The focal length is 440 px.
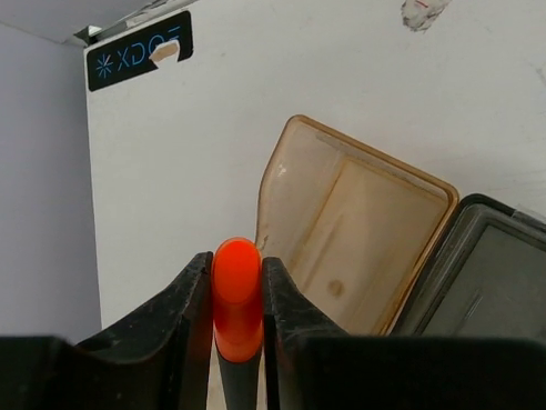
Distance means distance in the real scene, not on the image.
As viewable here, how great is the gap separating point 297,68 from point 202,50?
0.251ft

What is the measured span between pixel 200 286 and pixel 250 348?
3.4 cm

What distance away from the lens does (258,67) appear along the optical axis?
0.28 m

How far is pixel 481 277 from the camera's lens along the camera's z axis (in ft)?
0.71

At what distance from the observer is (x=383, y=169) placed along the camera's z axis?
23.9 cm

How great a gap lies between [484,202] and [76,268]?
332mm

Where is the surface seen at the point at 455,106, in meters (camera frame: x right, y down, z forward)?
(0.093, -0.050, 0.225)

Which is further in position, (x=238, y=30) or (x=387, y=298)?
(x=238, y=30)

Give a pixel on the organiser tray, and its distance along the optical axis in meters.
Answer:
(375, 165), 0.240 meters

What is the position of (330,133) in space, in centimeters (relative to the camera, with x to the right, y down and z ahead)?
(2.5, -3.2, 19.7)

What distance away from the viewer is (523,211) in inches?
8.27

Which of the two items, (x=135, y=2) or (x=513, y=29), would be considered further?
(x=135, y=2)

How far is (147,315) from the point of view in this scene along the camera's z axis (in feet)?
0.30

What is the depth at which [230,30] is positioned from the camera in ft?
0.96

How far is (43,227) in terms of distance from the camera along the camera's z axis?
1.186ft

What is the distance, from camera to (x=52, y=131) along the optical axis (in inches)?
14.84

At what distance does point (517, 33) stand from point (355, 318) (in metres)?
0.16

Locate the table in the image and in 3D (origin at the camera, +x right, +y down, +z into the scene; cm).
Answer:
(531, 47), at (12.1, -7.4, 21.0)

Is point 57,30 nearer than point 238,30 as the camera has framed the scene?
No

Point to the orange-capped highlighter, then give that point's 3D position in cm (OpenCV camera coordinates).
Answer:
[238, 300], at (-1.0, 2.8, 12.5)
